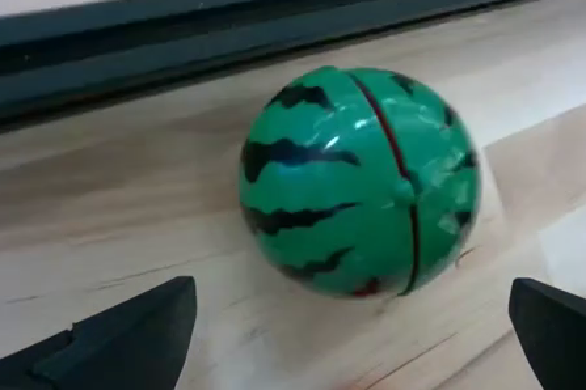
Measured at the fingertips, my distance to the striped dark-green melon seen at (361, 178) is 3.4 centimetres.
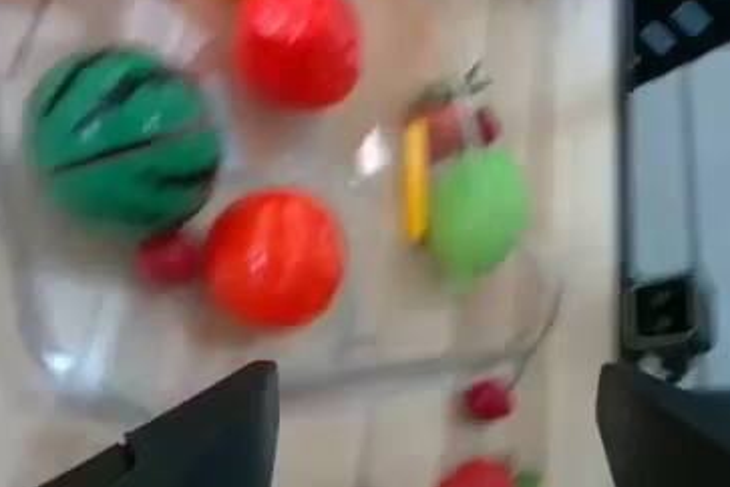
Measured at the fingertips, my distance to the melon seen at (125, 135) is 13.6 centimetres.
